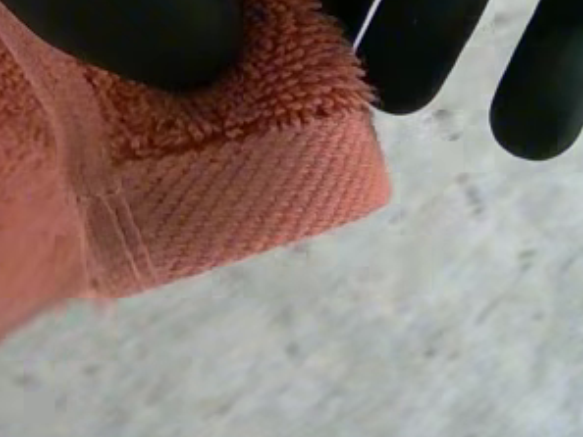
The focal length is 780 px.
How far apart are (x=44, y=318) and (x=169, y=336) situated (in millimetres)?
85

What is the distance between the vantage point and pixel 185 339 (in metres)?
0.551

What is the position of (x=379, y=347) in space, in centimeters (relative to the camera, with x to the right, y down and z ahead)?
(6.9, 9.9, 61.5)

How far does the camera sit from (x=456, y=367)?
641 mm

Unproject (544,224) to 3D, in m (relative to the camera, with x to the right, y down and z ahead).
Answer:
(0.230, 0.005, 0.705)

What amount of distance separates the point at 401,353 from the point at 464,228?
0.406 ft

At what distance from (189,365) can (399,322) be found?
17.5cm

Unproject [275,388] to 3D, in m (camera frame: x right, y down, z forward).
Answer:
(-0.011, 0.122, 0.573)

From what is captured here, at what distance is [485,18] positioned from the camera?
2.359 feet

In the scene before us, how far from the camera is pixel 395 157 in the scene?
649 millimetres

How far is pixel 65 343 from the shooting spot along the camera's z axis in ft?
1.695

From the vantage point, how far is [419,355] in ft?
2.063

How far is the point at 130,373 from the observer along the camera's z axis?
0.532 m

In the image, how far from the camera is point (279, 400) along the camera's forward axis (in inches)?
22.58

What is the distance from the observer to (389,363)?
616 mm
